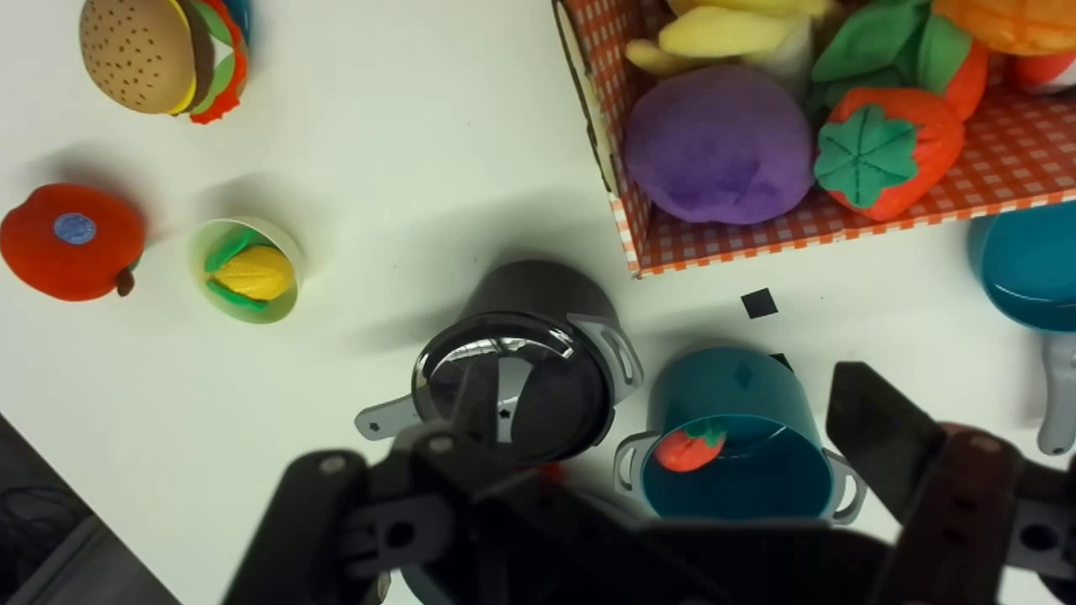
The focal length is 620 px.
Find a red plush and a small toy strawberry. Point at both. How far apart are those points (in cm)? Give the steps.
Red plush: pixel (71, 251), depth ≈ 40.1 cm
Small toy strawberry: pixel (689, 450), depth ≈ 41.0 cm
Gap across the image ≈ 42.4 cm
Depth gap = 41.0 − 40.1 = 0.9 cm
Distance = √(gap across the image² + depth gap²) = √(42.4² + 0.9²) = 42.4 cm
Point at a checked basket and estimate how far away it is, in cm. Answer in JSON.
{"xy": [1009, 164], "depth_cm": 26.5}
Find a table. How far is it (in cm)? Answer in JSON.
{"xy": [403, 152], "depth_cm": 39.2}
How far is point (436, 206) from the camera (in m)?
0.408
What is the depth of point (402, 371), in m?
0.489
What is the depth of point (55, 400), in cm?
57.8
